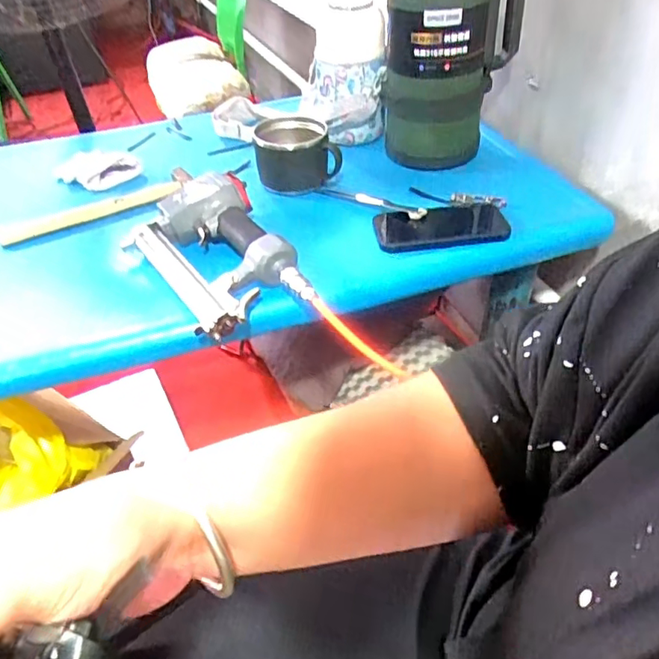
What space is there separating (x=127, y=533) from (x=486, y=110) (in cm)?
93.6

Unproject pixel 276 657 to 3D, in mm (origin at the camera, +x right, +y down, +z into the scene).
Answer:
(-32, 198, 340)

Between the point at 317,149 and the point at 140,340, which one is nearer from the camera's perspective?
the point at 140,340

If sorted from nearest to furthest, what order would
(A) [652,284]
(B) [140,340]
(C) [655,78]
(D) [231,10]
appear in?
(A) [652,284] < (B) [140,340] < (C) [655,78] < (D) [231,10]

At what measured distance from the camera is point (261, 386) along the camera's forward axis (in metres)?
1.268

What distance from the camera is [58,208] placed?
798 millimetres

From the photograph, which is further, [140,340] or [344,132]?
[344,132]

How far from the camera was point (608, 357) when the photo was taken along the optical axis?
23.7 centimetres

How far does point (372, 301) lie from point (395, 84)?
365 mm

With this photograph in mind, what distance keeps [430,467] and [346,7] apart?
0.828 metres

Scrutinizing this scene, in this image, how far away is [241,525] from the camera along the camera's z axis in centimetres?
23.1

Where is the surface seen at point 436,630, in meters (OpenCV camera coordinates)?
(0.073, 0.206, 0.384)

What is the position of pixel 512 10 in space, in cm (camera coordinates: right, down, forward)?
(25.0, -43.4, 76.6)

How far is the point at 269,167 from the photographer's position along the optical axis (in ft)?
2.676

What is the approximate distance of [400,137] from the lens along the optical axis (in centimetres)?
85.6

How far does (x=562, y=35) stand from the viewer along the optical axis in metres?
0.763

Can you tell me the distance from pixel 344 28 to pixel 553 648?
36.03 inches

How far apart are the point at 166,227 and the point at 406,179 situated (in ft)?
1.274

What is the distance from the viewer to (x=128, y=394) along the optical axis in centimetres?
106.1

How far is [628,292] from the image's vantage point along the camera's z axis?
0.237m

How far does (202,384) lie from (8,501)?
503 mm

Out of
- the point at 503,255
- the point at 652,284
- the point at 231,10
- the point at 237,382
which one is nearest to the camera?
the point at 652,284
